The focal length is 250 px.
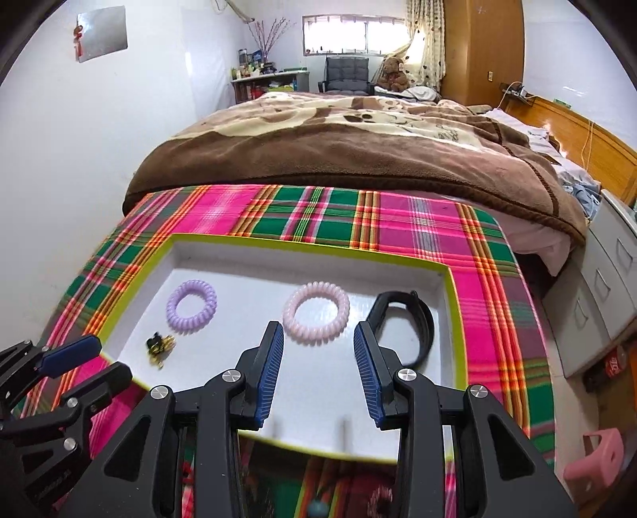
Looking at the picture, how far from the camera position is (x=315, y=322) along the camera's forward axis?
0.623 feet

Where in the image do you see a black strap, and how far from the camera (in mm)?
(414, 322), 184 mm

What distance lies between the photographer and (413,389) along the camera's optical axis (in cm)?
6.9

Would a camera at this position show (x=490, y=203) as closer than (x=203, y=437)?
No

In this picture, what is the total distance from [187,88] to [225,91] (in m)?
0.586

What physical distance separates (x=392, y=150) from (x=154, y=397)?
721 mm

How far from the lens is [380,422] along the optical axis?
6.5cm

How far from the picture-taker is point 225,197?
34.0cm

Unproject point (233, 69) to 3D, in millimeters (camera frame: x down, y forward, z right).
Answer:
(-2103, 1863, -880)

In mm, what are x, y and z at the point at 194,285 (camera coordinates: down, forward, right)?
(17, 213, -116)

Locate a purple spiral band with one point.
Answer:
[191, 306]

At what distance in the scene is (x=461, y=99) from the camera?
1442mm

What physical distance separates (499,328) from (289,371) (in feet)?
0.608

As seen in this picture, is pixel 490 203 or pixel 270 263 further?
pixel 490 203

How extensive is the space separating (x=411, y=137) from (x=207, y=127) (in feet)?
2.444

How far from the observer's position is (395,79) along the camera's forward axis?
1.841 m

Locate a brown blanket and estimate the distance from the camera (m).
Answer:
[358, 147], 0.611 m

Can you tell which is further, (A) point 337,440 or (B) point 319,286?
(B) point 319,286

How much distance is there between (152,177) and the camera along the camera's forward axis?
2.113ft

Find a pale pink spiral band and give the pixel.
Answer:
(316, 310)

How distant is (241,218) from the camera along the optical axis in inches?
11.81
